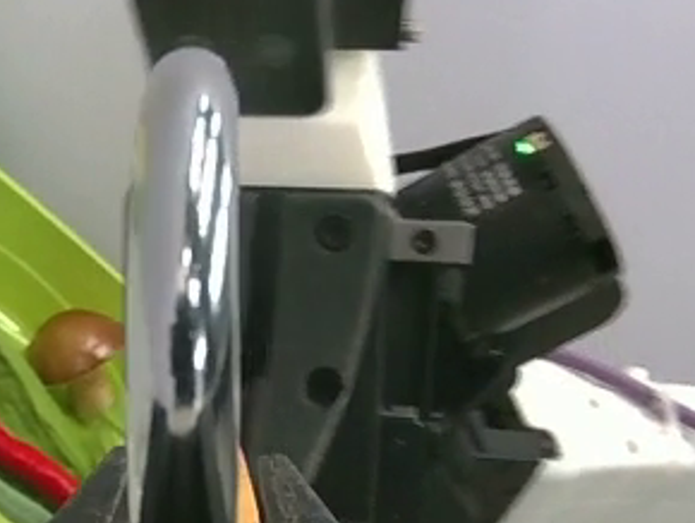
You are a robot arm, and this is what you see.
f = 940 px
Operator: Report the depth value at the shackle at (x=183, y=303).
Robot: 0.08 m
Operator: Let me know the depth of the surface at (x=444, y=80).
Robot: 0.67 m
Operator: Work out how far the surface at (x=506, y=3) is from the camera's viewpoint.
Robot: 0.66 m
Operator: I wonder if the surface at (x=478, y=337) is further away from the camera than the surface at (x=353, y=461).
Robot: Yes
